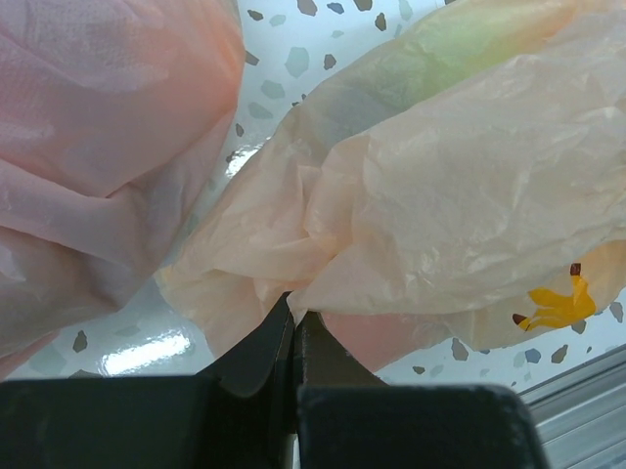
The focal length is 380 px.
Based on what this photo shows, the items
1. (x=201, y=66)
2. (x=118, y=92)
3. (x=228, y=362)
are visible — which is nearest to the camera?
(x=228, y=362)

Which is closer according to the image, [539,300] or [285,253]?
[285,253]

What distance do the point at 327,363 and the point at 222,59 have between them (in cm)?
13.5

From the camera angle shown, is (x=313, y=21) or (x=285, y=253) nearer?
(x=285, y=253)

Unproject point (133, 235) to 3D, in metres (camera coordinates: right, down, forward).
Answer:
(-0.080, -0.001, 0.164)

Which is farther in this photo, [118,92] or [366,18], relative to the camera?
[366,18]

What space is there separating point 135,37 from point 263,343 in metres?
0.10

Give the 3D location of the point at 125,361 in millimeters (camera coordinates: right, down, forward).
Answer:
(-123, 79, 241)

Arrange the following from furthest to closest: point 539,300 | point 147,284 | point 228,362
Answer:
point 147,284 > point 539,300 > point 228,362

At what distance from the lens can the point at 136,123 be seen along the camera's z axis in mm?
132

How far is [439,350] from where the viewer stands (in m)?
0.29

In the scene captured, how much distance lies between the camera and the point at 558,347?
0.31 metres

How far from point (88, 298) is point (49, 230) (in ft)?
0.14

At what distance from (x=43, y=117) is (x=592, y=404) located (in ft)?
1.36

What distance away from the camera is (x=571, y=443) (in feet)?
1.04

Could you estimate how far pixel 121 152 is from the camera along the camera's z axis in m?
0.14

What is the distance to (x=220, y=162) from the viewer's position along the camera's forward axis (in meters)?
0.25

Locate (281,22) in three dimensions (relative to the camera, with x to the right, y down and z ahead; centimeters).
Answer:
(-2.5, -14.3, 25.3)

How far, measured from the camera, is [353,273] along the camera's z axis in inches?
4.94

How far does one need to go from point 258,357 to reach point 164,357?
7.61 inches

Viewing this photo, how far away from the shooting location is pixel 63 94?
11.2cm

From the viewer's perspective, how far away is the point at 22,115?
110 millimetres

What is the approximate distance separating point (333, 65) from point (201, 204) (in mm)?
130
